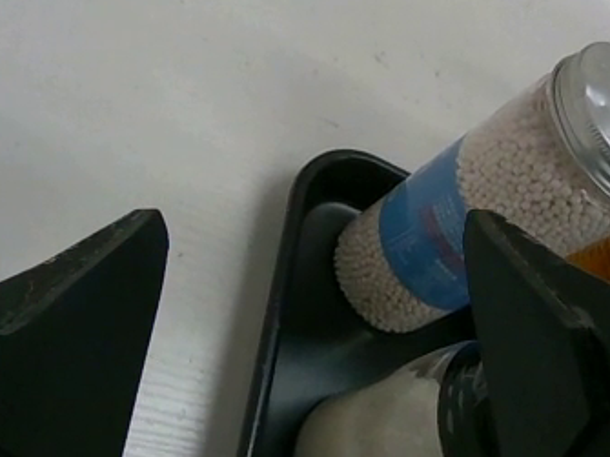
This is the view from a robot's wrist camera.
What is the projected distance from the fingertips to the black tray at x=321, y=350 along the approach direction?
A. 1 centimetre
B. 4 centimetres
C. 2 centimetres
B.

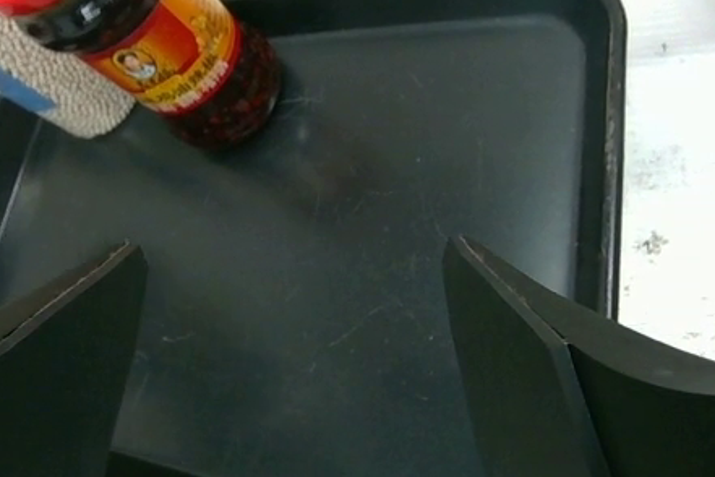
What is the projected distance from the fingertips to the black tray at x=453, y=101 along the approach direction?
A. 12 centimetres
B. 8 centimetres
A.

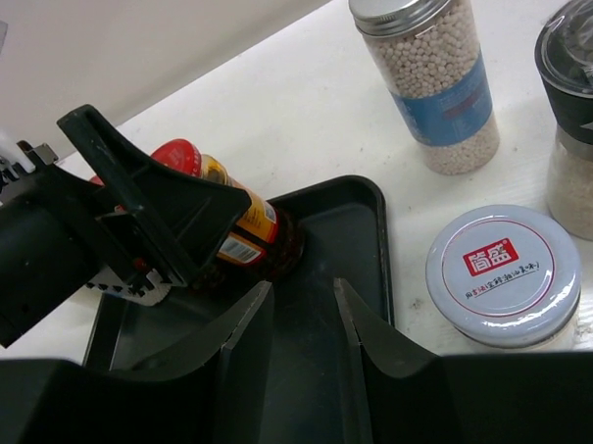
What is the projected distance from the fingertips to the black tray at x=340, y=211 along the approach direction?
A. 44 centimetres
B. 16 centimetres
C. 22 centimetres
D. 31 centimetres
B.

